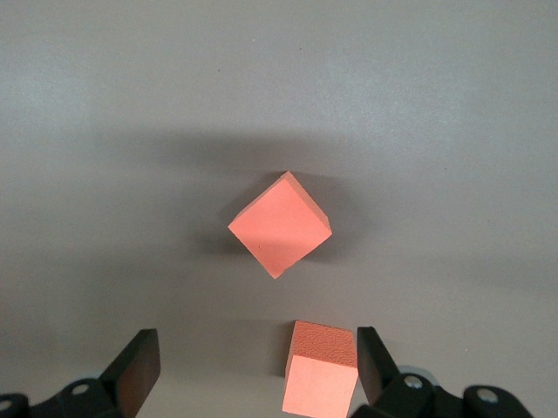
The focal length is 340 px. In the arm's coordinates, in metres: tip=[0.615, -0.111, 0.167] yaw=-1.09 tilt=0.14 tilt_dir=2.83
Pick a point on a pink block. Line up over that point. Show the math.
Pink block: at (283, 224)
Where the gripper would land: (280, 253)
Gap right in the image ≈ 0.003 m
Gap up in the image ≈ 0.025 m
Image right, in the arm's axes = (cos(yaw), sin(yaw)) = (cos(-1.09), sin(-1.09)) = (0.462, -0.887)
Image up, in the arm's axes = (-sin(yaw), cos(yaw)) = (0.887, 0.462)
Move = gap right · image right + gap up · image up = 0.003 · (0.462, -0.887) + 0.025 · (0.887, 0.462) = (0.024, 0.009) m
Target = tip + move = (0.615, -0.111) + (0.024, 0.009) = (0.639, -0.102) m
Length of the move = √(0.024² + 0.009²) = 0.026 m
Lined up before moving (within 0.02 m)? 0.026 ≥ 0.02, so no
